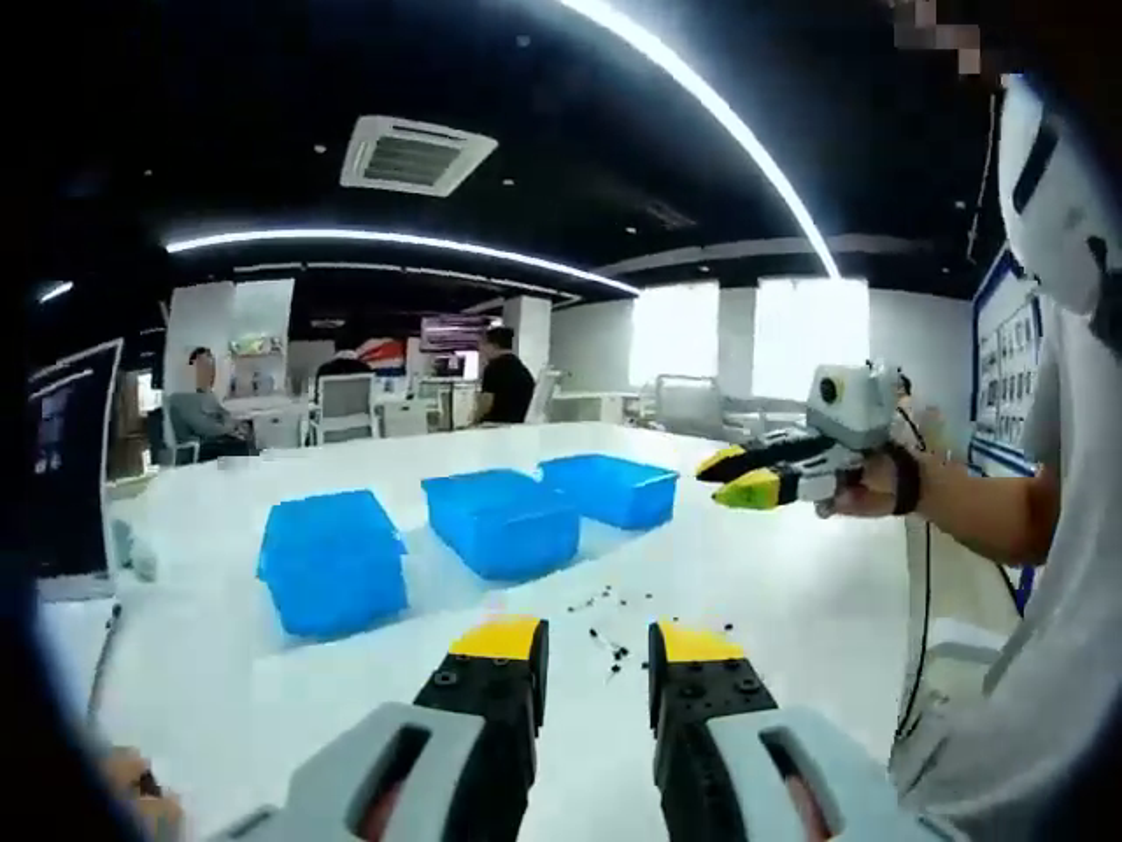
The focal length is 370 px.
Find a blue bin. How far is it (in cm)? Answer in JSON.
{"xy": [628, 495], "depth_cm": 41.6}
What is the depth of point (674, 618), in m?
0.256
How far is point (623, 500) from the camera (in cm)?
42.3
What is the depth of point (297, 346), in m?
3.728
